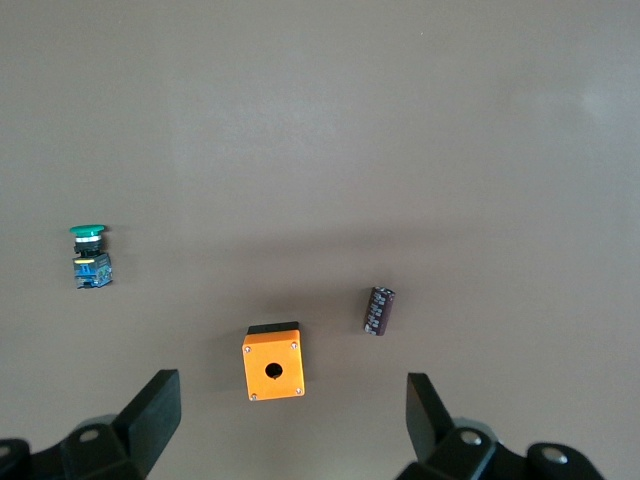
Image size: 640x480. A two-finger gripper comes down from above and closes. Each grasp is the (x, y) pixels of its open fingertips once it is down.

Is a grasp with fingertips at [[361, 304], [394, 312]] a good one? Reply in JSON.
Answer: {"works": true}

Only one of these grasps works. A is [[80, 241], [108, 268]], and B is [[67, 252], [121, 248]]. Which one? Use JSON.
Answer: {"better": "B", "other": "finger_hits_object"}

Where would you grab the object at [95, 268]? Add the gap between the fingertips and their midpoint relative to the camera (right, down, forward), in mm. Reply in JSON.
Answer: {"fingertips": [[75, 256], [113, 253]], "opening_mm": 48, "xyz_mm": [-296, 18, 499]}

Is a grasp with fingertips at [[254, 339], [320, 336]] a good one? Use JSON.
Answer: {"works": false, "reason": "finger_hits_object"}

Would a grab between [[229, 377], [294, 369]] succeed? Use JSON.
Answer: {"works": false, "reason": "finger_hits_object"}

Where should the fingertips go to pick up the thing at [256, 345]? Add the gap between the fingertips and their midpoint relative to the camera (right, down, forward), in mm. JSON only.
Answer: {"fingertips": [[241, 362], [308, 355]], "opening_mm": 90, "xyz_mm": [-63, 158, 520]}

